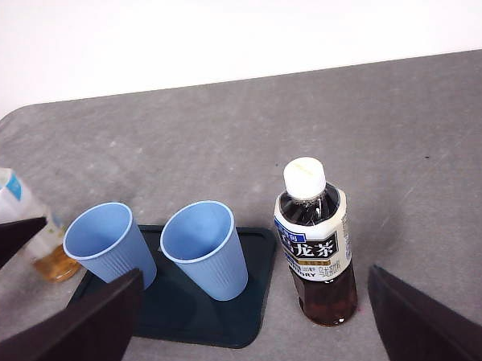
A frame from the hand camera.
**Determine the left-right offset of the dark tea bottle from the fingertips.**
4.2 centimeters right

**How much do the fingers need to go left or right to get in line with the white cap?**
3.7 centimeters right

**How much more must the gripper move forward for its fingers to be level with the dark tea bottle?**
15.0 centimeters

**How far does the hand need to go straight ahead to be even with the white cap?**
14.9 centimeters

